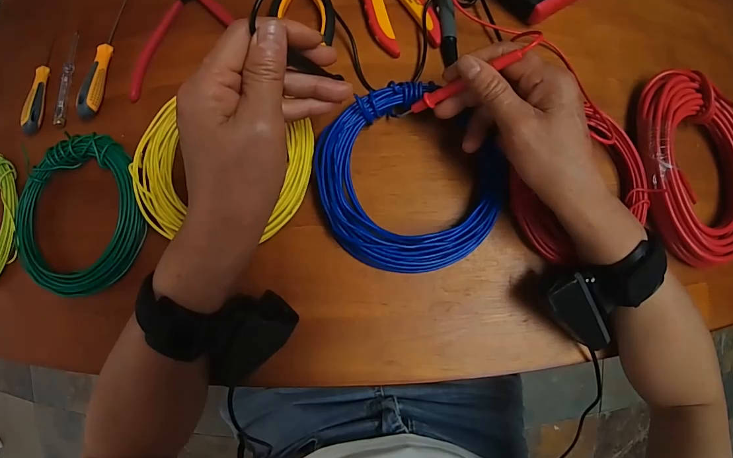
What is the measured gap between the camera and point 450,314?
0.920 feet

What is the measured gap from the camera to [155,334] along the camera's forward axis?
20.1cm

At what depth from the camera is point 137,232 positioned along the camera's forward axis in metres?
0.28

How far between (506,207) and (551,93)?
0.329ft

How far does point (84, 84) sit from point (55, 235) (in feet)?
0.46

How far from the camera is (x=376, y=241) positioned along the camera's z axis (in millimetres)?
267

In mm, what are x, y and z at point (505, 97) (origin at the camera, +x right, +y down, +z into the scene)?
(83, -79, 224)

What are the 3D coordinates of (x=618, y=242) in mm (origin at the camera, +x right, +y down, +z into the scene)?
(158, 7, 219)

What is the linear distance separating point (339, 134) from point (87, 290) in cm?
23.5

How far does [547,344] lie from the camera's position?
0.909 ft

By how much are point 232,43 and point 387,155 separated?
15.2cm

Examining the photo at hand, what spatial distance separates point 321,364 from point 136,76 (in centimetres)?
29.1

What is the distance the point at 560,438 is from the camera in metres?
0.95

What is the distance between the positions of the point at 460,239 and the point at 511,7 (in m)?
0.23

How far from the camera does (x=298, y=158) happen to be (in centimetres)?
27.9

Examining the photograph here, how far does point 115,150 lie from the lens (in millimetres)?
280

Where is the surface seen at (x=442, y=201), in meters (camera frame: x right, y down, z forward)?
(0.055, -0.020, 0.293)

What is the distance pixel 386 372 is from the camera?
274mm
